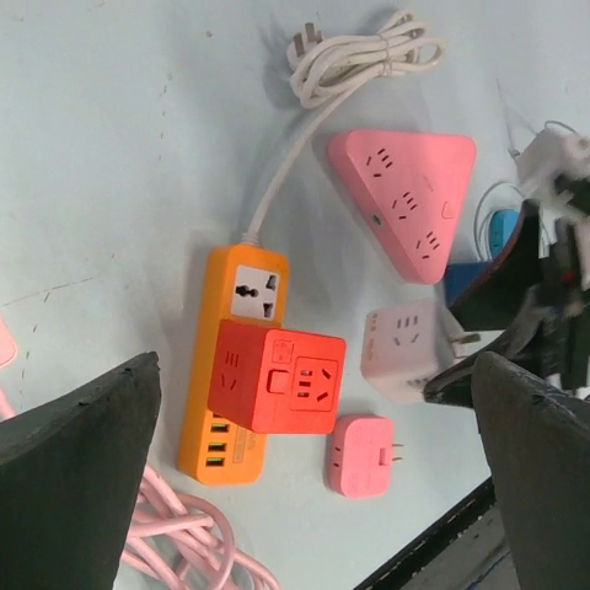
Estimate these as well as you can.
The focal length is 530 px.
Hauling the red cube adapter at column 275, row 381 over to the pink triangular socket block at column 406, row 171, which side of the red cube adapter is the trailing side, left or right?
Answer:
Left
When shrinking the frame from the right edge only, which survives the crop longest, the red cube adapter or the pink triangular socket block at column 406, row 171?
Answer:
The red cube adapter
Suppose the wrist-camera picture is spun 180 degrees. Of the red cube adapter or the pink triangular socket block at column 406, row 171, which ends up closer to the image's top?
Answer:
The red cube adapter
